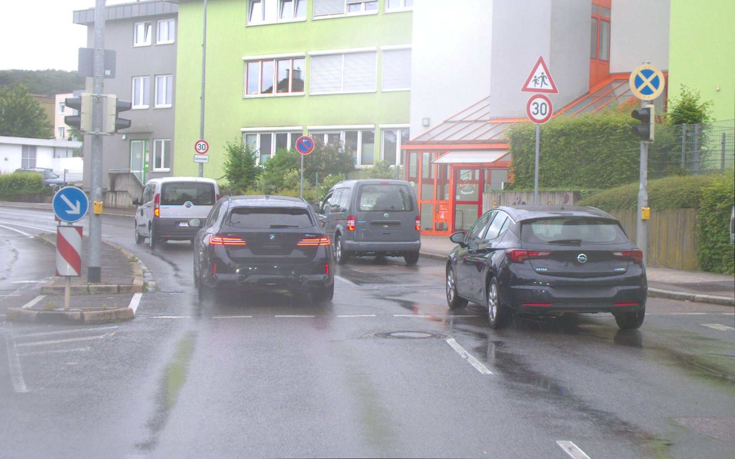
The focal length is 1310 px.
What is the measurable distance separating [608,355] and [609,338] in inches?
7.4

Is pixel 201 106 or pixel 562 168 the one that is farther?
pixel 201 106

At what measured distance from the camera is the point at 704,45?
3993 centimetres

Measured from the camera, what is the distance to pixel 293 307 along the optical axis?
682 inches

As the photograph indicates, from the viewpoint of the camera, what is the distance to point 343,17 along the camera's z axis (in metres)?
56.2

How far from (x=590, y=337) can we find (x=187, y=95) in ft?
176

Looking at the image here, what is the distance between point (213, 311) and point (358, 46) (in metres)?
39.7

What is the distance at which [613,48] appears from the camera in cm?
4468

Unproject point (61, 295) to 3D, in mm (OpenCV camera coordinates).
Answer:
(-4423, 1027, 19106)

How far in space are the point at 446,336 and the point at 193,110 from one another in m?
49.2

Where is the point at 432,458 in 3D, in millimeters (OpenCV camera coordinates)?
(403, 1383, 7807)

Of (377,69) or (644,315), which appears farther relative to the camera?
(377,69)

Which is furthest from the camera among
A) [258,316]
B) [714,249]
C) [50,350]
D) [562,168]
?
[562,168]

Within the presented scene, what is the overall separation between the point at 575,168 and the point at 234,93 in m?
30.7

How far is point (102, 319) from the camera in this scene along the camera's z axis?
1547 centimetres

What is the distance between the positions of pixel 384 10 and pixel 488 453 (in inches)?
1892

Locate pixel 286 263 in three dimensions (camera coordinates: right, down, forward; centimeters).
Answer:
(-104, 51, 1733)

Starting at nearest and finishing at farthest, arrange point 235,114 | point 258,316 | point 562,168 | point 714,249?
point 258,316
point 714,249
point 562,168
point 235,114

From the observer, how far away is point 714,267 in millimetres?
24382

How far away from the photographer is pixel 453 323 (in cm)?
1564

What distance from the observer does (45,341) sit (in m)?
13.6

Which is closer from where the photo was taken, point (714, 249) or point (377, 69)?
point (714, 249)

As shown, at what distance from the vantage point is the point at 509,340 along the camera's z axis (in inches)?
568
